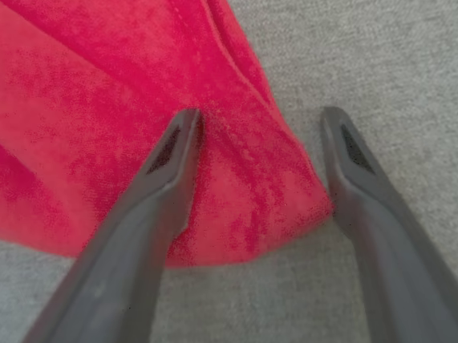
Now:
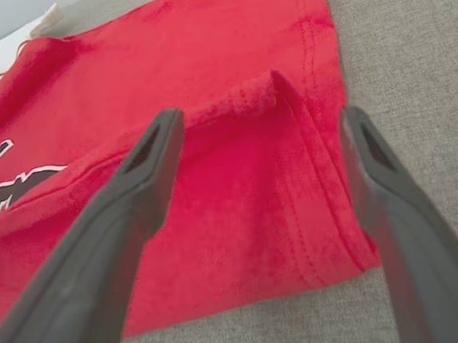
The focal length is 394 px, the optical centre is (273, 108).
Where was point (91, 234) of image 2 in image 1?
on the gripper
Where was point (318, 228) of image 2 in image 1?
out of view
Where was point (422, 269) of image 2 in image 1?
on the gripper
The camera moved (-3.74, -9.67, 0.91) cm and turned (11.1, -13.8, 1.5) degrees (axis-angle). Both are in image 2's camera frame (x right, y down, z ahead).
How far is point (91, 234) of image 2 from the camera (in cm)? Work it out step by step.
In image 1: it moves with the camera, so can't triangulate
Depth ≈ 7.0 cm
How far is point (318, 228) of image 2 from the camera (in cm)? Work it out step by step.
In image 1: out of view, so can't triangulate
Depth ≈ 14.4 cm
